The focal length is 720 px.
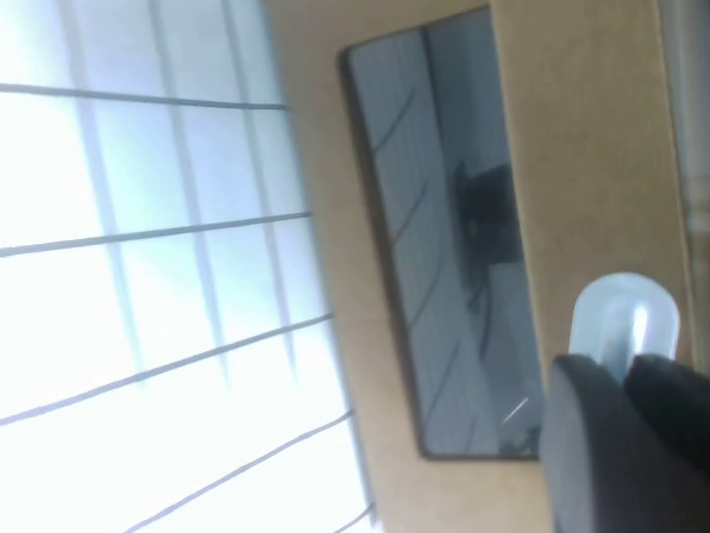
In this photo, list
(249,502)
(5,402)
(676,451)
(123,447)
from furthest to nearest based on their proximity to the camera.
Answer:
(249,502), (123,447), (5,402), (676,451)

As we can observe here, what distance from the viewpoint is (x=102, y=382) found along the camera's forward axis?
242mm

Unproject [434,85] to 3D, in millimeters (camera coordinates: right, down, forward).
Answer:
(32, -73, 292)

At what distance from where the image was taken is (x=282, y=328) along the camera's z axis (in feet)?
1.048

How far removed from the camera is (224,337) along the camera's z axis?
29.0cm

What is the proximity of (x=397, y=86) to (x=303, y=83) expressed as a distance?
4.4cm

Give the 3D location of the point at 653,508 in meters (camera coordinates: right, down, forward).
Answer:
(0.030, 0.024, 0.073)

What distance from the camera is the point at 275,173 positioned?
32.7 cm

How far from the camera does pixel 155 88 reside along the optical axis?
27.5 centimetres

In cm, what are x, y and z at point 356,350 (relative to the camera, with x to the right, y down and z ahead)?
(0.1, 3.9, 33.3)

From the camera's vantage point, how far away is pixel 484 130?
28.9cm

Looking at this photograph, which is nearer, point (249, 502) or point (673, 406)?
point (673, 406)

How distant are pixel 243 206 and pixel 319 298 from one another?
6.2cm

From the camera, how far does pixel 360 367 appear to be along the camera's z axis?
0.334 m

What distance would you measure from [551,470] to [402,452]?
0.223 metres

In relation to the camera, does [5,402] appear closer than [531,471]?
Yes

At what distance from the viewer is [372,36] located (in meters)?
0.296

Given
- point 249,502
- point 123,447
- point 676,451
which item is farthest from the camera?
point 249,502

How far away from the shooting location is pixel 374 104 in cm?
30.5

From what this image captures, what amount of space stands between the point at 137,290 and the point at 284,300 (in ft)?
0.265

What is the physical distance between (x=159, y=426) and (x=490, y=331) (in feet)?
0.456

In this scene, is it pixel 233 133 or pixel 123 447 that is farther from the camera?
pixel 233 133

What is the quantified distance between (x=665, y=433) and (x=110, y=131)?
21.7 cm
